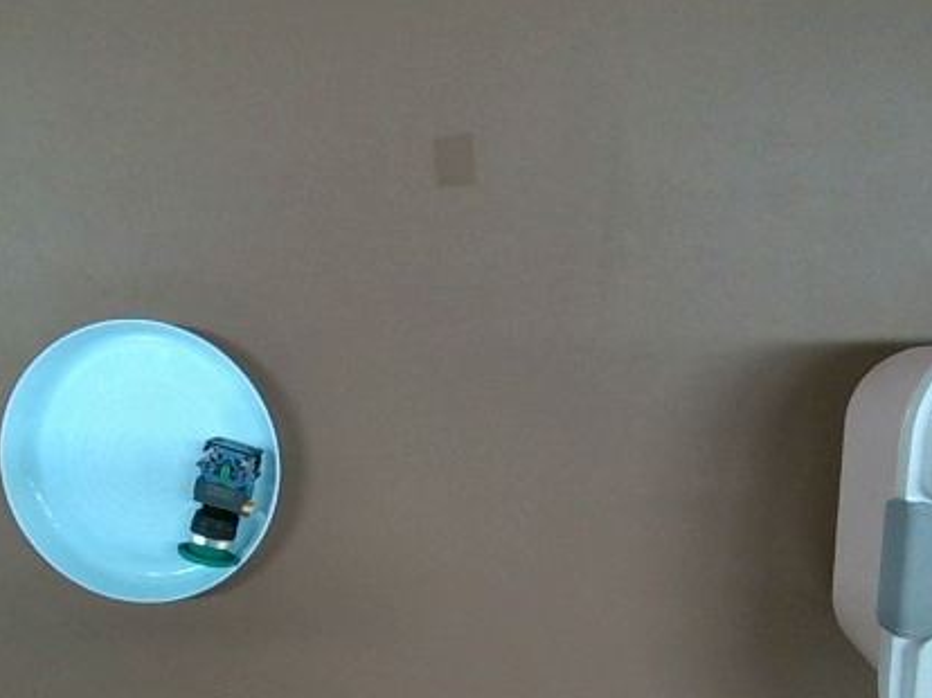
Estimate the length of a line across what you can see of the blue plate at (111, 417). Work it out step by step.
Physical size ≈ 18.3 cm
Edge pixels: (139, 320), (139, 600)
Apparent size = 600 - 320 = 280 px
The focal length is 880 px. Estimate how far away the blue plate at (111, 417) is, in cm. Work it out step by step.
Distance = focal length * physical size / apparent size = 880 * 18.3 / 280 = 57.5 cm
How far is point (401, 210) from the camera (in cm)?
53.8
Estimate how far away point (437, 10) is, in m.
0.517
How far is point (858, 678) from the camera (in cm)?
56.9
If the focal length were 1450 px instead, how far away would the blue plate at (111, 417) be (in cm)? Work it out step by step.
Distance = focal length * physical size / apparent size = 1450 * 18.3 / 280 = 94.8 cm
